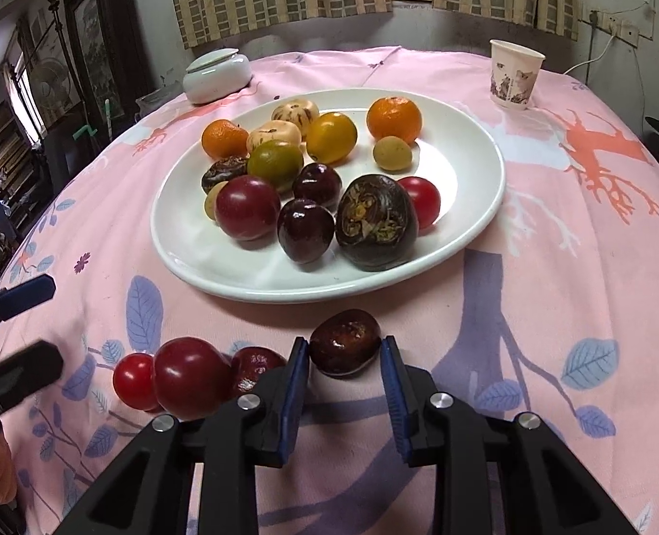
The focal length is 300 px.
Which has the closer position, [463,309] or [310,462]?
[310,462]

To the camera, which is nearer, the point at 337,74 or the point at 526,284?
the point at 526,284

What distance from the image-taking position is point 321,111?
27.0 centimetres

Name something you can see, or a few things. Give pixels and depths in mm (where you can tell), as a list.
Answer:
- dark red cherry-like fruit [254,368]
- floral paper cup [514,75]: 243 mm
- larger round maroon plum [189,378]: 105 mm
- pale green lidded ceramic jar [216,75]: 418 mm
- pink leaf-printed tablecloth [543,293]: 129 mm
- small bright red cherry tomato [134,380]: 114 mm

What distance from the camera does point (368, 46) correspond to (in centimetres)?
86.5

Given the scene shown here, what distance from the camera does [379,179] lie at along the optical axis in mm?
138

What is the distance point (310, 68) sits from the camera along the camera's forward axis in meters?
0.454

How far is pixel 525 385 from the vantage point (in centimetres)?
10.4

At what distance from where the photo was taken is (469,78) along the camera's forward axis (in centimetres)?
34.8

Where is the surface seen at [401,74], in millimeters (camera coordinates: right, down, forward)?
(108, -301, 378)

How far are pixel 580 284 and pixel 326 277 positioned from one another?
14.9 centimetres

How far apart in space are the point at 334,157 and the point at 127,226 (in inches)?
8.13

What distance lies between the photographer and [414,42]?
0.790 m

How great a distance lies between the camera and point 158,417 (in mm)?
66

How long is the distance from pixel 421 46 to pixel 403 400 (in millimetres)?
1130

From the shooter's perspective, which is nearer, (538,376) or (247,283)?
(538,376)

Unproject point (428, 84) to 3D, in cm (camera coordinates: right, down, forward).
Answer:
(13.5, -25.7, 34.1)

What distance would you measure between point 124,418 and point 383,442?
0.139 metres
